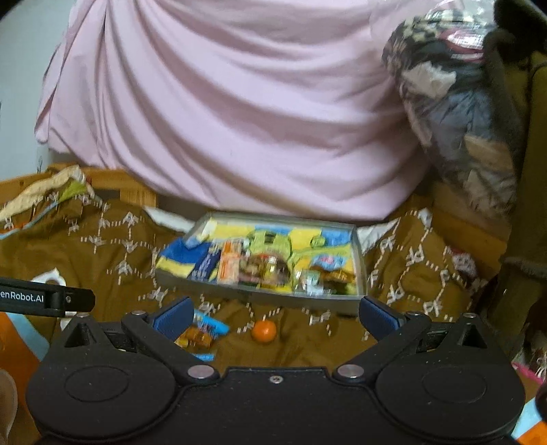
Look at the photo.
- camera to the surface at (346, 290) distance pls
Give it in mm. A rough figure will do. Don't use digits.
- Four hundred seven millimetres.
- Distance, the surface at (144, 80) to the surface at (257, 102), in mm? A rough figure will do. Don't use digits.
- Two hundred ninety-eight millimetres.
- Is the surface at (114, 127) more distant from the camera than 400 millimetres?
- Yep.
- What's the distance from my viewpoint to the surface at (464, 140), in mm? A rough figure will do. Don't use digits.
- Three hundred twenty-one millimetres.
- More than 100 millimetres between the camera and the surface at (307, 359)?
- Yep.
